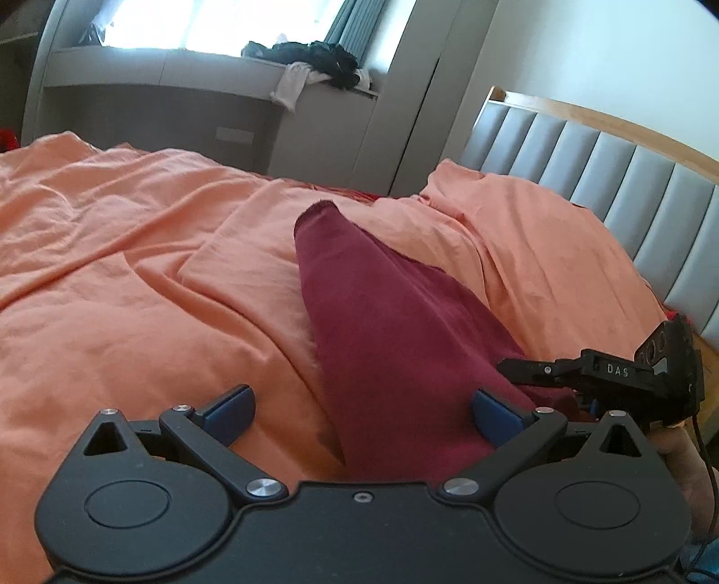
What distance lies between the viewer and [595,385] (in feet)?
0.636

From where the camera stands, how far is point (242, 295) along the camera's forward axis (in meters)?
0.205

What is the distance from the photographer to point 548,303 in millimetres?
428

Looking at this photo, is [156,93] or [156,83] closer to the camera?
[156,83]

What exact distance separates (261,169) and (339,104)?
1.855 ft

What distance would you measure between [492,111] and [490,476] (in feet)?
5.397

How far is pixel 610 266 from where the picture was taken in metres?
0.497

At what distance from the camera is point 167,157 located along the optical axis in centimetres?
48.9

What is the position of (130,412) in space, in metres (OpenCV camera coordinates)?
(-0.097, 0.041, 0.110)

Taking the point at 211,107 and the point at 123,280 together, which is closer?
the point at 123,280

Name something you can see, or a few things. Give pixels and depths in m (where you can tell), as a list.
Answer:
- orange bedsheet (134, 278): 0.212 m
- dark red garment (394, 340)
- grey padded headboard (607, 170): 0.845 m

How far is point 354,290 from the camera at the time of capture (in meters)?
0.183

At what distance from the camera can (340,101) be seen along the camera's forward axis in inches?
59.55

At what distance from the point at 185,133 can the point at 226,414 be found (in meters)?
2.223

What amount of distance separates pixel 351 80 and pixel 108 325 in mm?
1784

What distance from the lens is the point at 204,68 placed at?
114.7 cm

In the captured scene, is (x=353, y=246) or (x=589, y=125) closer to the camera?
(x=353, y=246)

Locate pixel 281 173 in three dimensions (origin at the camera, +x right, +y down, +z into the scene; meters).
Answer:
(-0.444, -0.726, 1.625)
